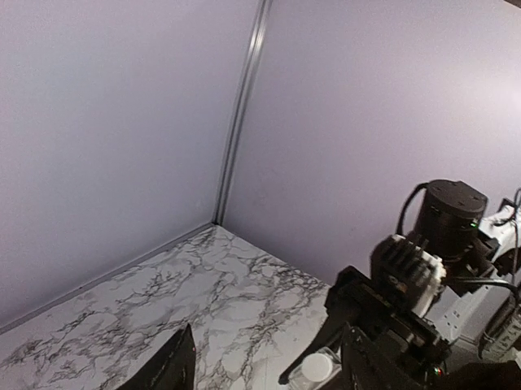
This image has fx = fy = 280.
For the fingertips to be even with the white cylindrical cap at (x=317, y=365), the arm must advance 2.8 centimetres.
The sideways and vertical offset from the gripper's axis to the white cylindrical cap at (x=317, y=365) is 3.1 centimetres to the right and 6.6 centimetres down.
